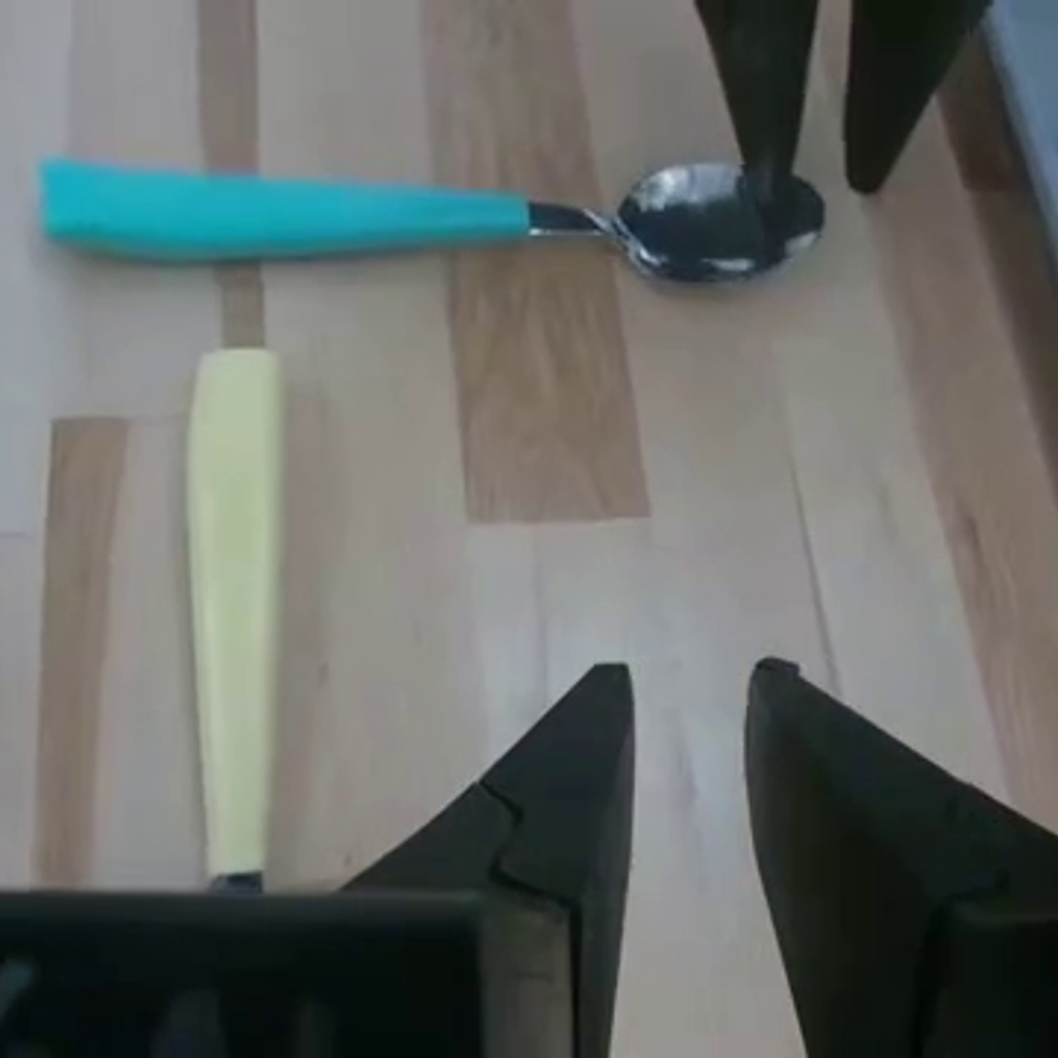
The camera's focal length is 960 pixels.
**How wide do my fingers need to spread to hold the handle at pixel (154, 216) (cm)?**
1.8

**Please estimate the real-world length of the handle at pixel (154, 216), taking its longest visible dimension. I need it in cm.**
10.7

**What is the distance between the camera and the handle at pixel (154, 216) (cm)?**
21.3

